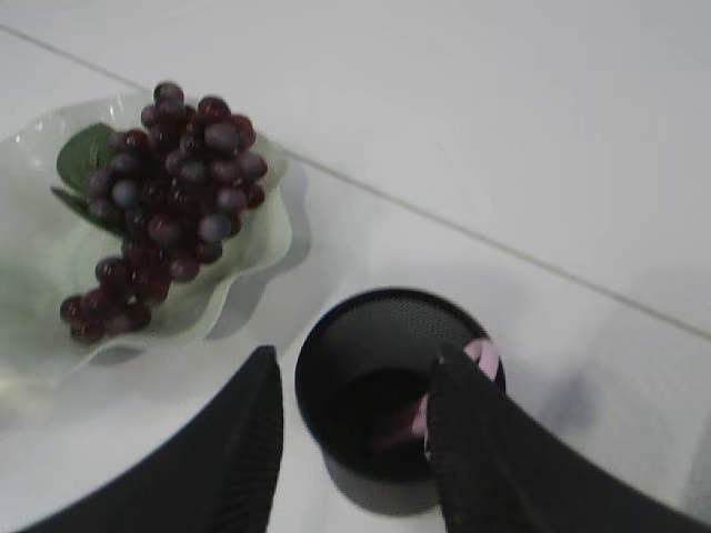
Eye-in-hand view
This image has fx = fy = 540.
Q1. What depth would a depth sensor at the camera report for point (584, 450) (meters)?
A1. 0.29

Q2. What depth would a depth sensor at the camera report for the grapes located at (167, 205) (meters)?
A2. 0.31

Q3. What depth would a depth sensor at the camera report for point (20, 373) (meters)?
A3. 0.27

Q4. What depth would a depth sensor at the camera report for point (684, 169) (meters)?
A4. 0.41

